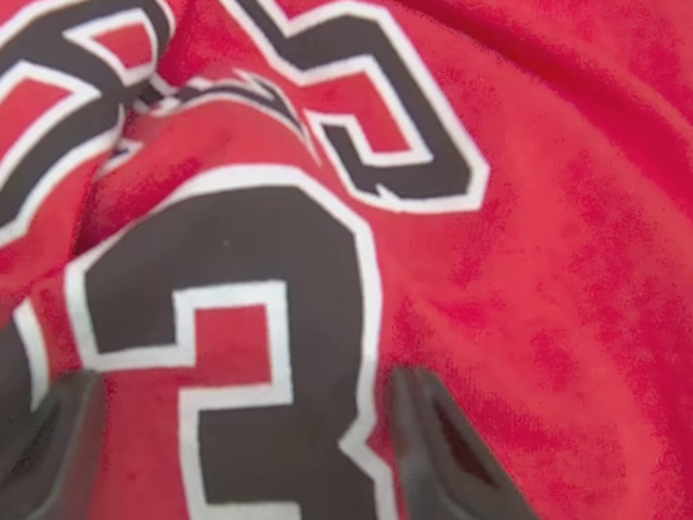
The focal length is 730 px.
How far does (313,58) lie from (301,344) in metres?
0.05

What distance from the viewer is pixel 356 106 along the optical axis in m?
0.13

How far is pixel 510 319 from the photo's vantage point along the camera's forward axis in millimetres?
116

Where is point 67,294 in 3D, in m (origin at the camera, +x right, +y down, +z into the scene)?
(-0.038, 0.004, 0.096)

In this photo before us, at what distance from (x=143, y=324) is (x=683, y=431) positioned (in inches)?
3.34

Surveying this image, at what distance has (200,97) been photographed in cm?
11.7

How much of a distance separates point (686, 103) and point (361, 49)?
56 mm

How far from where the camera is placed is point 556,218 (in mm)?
124

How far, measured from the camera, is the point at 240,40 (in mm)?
128

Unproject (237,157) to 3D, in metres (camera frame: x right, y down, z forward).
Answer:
(-0.016, -0.015, 0.106)

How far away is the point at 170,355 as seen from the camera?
9.8 centimetres

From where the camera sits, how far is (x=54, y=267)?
0.10 metres

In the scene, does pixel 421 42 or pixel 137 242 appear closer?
pixel 137 242

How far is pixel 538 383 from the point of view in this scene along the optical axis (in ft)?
0.37

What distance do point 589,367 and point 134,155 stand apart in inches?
3.01

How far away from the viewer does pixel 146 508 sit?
0.10m

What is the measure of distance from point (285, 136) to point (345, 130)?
0.01 metres

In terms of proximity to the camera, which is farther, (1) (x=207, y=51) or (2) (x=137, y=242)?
(1) (x=207, y=51)

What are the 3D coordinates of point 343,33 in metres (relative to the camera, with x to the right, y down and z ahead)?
(-0.001, -0.038, 0.130)

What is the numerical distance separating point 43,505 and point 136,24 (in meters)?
0.08
